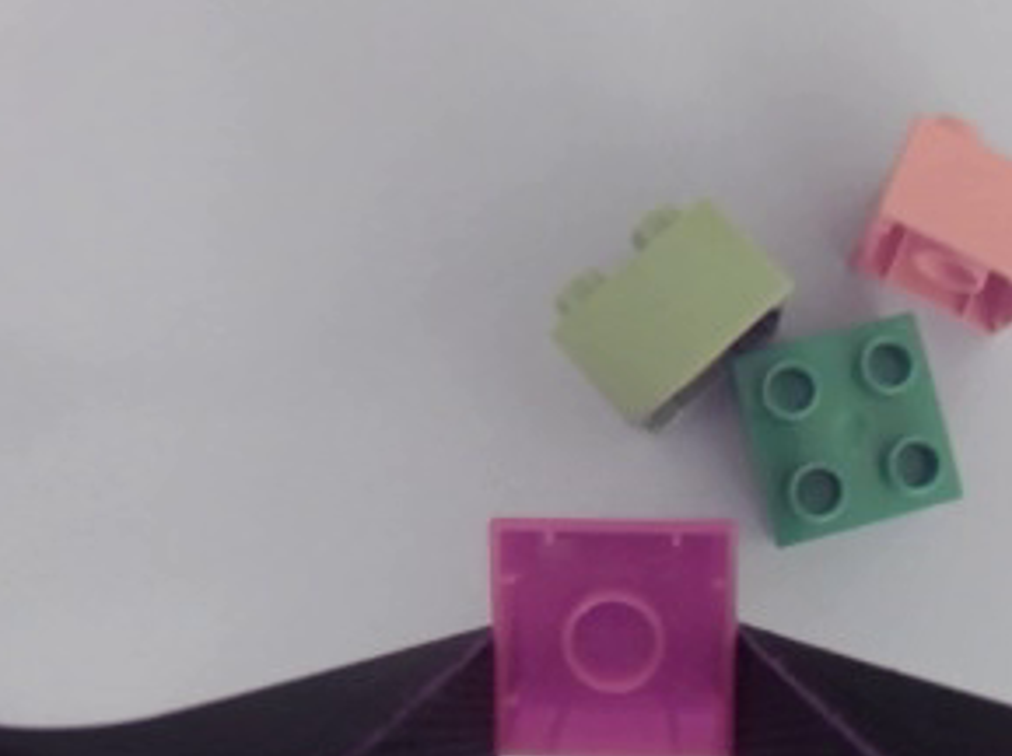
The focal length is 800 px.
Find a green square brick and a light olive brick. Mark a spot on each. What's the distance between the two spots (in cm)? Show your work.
Green square brick: pixel (842, 428), depth ≈ 12.1 cm
Light olive brick: pixel (670, 302), depth ≈ 11.3 cm
Offset across the image ≈ 3.3 cm
Depth offset = 12.1 − 11.3 = 0.8 cm
Straight-line distance = √(offset across the image² + depth offset²) = √(3.3² + 0.8²) = 3.4 cm
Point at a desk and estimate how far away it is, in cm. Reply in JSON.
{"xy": [236, 197], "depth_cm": 15.8}
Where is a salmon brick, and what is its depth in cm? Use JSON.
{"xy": [971, 218], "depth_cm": 10.9}
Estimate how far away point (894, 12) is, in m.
0.144
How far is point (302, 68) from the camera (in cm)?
15.8
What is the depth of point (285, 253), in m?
0.155
